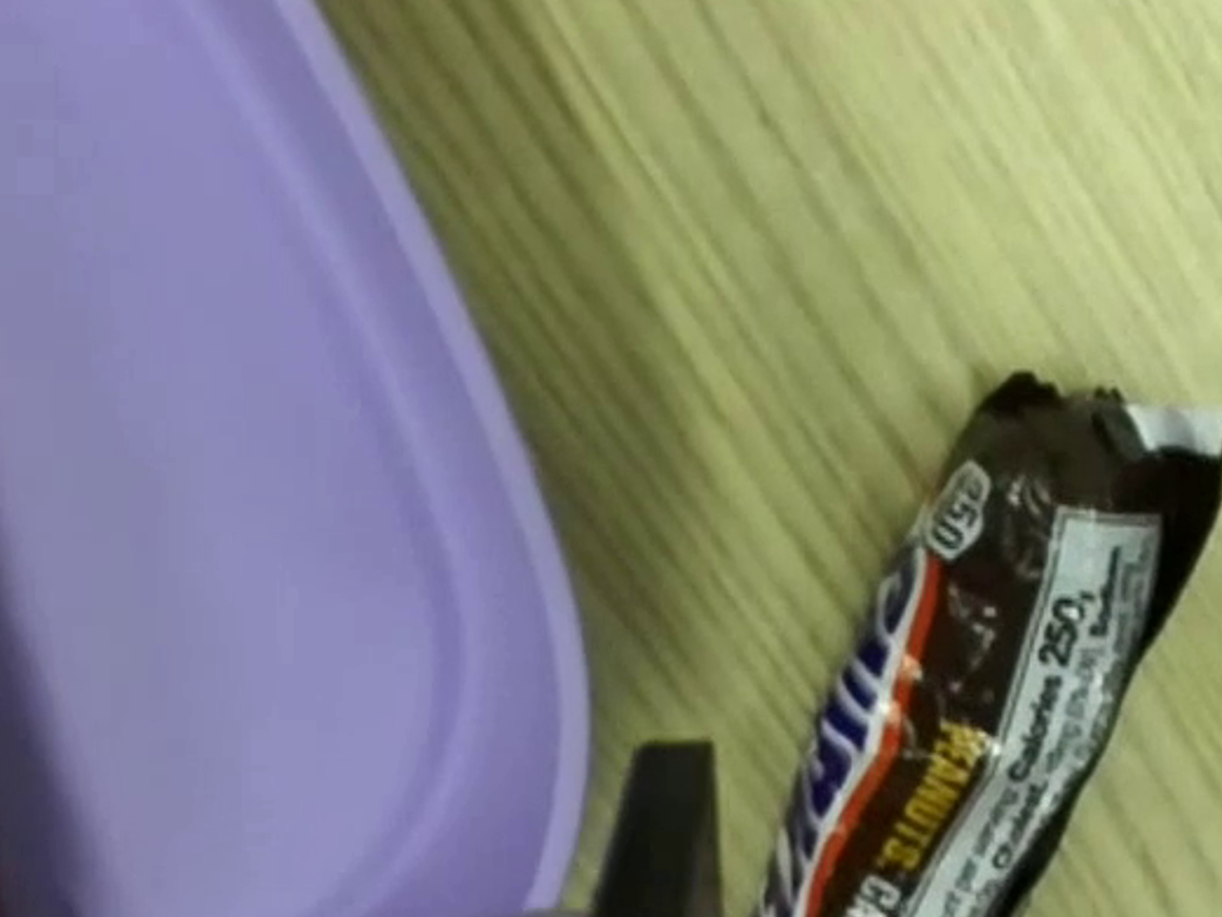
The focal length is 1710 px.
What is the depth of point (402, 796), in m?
0.213
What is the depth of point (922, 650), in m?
0.197
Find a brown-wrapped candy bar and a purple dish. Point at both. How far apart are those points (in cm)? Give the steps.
Brown-wrapped candy bar: pixel (972, 744), depth ~ 19.9 cm
Purple dish: pixel (186, 533), depth ~ 20.4 cm
Difference across the image ~ 9.6 cm
Depth difference = 20.4 - 19.9 = 0.5 cm
Total distance = sqrt(difference across the image**2 + depth difference**2) = sqrt(9.6**2 + 0.5**2) = 9.6 cm
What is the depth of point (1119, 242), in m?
0.209
